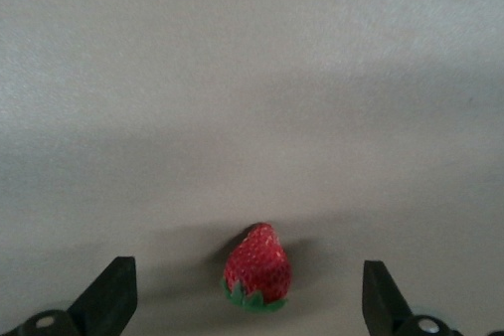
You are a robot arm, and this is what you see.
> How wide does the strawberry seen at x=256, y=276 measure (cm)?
approximately 2.8 centimeters
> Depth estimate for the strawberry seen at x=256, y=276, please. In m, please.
approximately 0.163 meters
